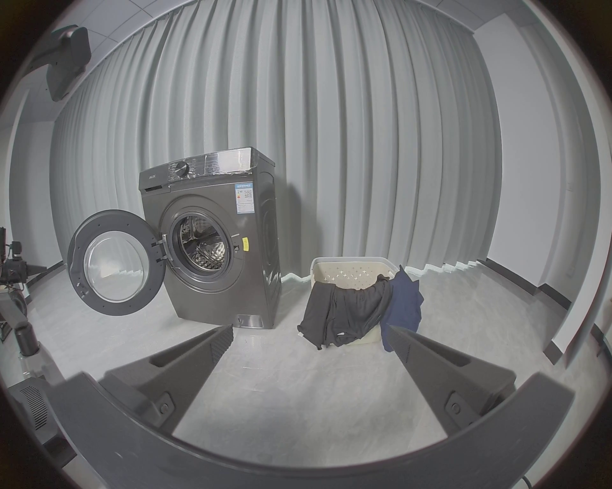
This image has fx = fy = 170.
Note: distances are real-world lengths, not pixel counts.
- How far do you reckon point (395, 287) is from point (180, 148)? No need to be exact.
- 164 cm
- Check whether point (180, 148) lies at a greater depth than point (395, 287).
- yep
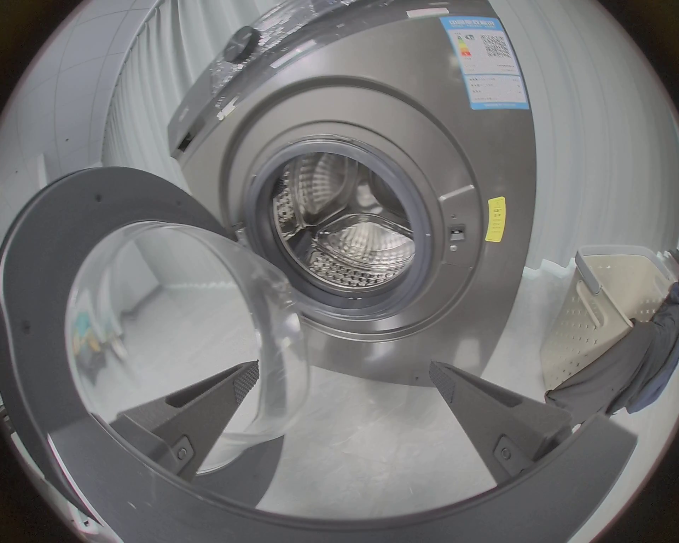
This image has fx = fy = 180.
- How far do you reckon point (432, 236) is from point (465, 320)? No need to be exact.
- 16 cm
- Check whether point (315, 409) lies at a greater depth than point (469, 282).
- yep
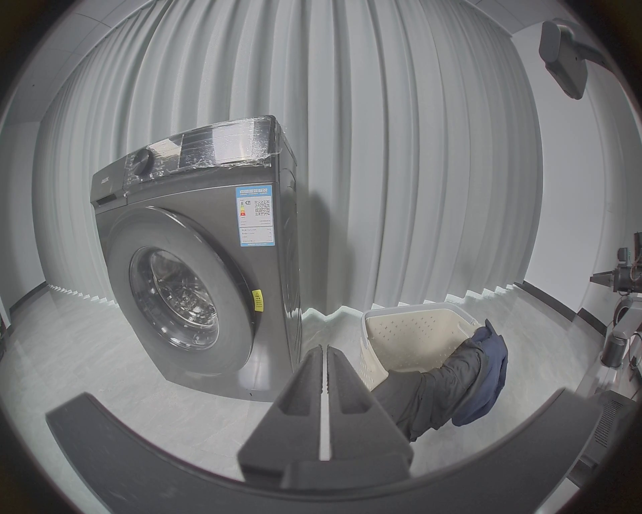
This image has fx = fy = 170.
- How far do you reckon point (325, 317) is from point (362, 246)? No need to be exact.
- 48 cm
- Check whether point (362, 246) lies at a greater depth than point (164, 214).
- yep
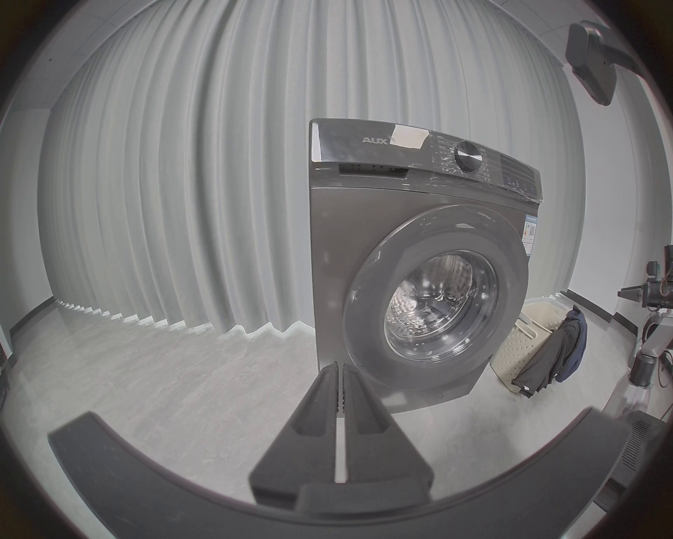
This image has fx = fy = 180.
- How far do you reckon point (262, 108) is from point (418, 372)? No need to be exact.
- 114 cm
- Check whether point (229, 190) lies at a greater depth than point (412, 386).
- yep
